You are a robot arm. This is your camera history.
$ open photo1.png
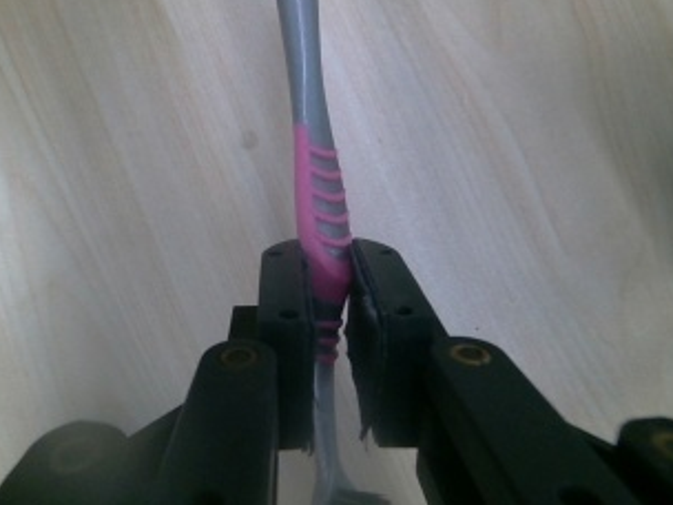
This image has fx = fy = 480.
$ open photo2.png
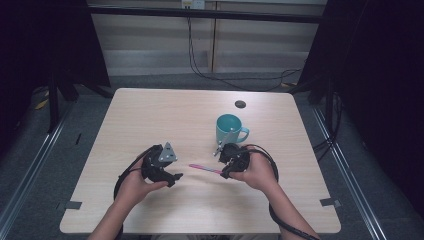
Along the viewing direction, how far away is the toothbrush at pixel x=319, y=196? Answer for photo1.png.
Approx. 9.5 cm.

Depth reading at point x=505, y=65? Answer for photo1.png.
Approx. 16.7 cm.

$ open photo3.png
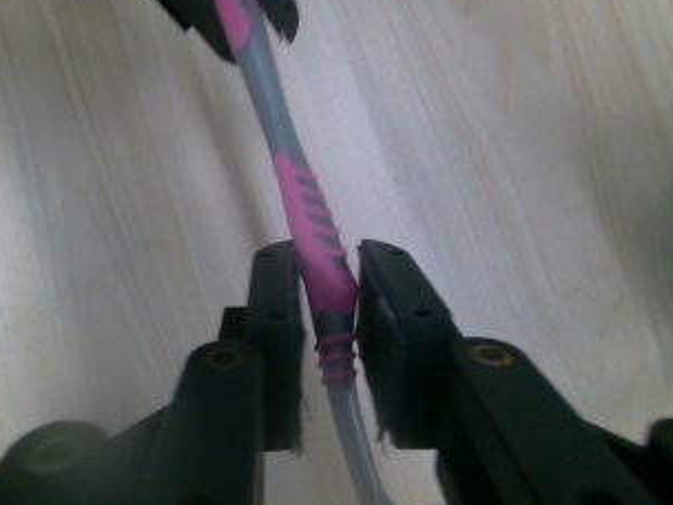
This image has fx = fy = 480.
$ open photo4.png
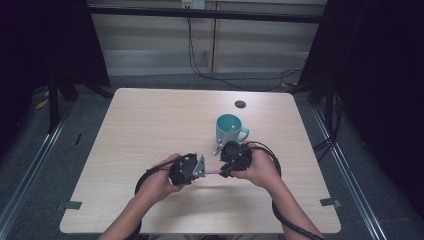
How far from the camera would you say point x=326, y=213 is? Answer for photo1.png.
Approx. 9.6 cm.

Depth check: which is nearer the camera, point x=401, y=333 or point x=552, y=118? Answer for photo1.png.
Point x=401, y=333.

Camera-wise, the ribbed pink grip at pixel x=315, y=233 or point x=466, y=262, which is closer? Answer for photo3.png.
The ribbed pink grip at pixel x=315, y=233.

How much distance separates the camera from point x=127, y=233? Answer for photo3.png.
Approx. 17.4 cm.

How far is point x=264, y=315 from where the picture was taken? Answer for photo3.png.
Approx. 7.8 cm.

